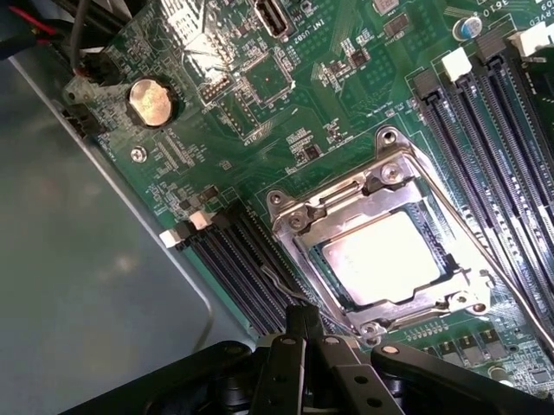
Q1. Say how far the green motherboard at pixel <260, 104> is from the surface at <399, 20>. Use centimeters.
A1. Best guess: 6 centimeters.

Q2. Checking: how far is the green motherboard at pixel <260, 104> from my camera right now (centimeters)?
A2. Somewhere near 14 centimeters.

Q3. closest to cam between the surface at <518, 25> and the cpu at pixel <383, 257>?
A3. That would be the surface at <518, 25>.

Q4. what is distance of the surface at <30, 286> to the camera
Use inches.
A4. I'd estimate 5 inches.

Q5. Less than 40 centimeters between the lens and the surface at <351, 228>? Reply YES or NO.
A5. YES

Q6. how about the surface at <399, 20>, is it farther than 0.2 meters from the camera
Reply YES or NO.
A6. NO

